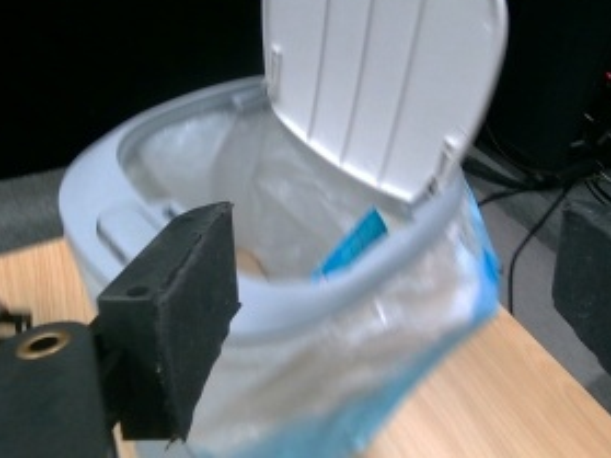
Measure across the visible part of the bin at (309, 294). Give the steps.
Physical size ≈ 21.9 cm
Edges: (62, 195), (471, 195)
Apparent size = 471 − 62 = 409 px
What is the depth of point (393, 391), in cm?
22.9
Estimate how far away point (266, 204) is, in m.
0.38
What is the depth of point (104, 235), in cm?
21.7
